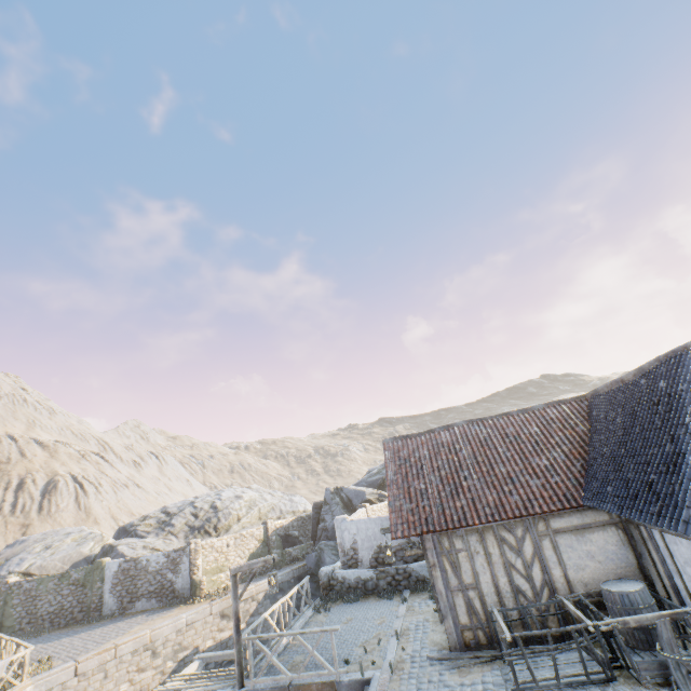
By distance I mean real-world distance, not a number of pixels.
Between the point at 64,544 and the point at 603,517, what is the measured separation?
3535 cm

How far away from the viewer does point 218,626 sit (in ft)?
61.4

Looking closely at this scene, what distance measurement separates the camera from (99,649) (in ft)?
49.6

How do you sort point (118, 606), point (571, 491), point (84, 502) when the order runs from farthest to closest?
point (84, 502)
point (118, 606)
point (571, 491)

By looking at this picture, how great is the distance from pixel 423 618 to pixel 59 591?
23.9 metres

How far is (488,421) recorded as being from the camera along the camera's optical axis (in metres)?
13.2

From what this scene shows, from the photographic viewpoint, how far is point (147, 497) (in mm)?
61469

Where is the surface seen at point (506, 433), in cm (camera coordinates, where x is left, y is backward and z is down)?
(-579, -1239, 316)

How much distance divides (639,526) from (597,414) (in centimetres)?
353

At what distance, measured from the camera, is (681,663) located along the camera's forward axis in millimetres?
6230

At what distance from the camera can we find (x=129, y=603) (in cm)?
2131

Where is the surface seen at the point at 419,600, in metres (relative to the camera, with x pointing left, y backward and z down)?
(-2.88, -13.48, 9.96)

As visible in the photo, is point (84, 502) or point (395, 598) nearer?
point (395, 598)

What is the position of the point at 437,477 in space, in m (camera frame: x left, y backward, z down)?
(-3.11, -11.63, 4.45)

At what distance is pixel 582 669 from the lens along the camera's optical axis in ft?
24.2

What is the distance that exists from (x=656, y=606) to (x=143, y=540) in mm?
30930

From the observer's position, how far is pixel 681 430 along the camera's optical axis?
21.9 ft

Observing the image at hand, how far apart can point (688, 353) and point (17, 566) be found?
125ft

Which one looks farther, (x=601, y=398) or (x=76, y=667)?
(x=76, y=667)

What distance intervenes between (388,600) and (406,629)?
319 centimetres

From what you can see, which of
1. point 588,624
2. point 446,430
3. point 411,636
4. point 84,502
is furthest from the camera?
point 84,502

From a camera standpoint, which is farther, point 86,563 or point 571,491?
point 86,563

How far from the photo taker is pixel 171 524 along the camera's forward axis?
30000 mm
